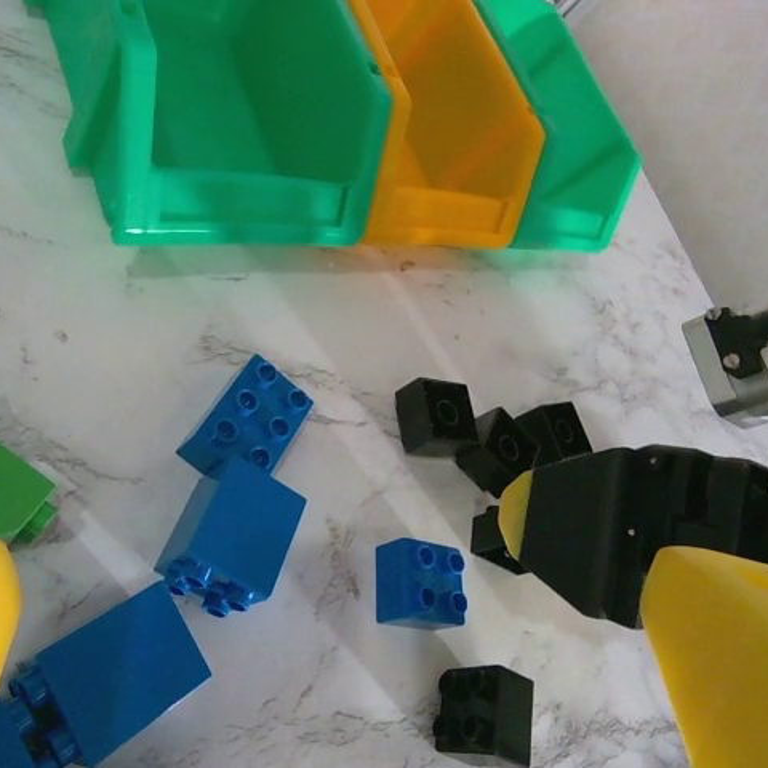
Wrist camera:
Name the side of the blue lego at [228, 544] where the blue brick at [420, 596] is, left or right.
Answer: right
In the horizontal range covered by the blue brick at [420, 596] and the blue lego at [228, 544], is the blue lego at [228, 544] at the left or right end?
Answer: left
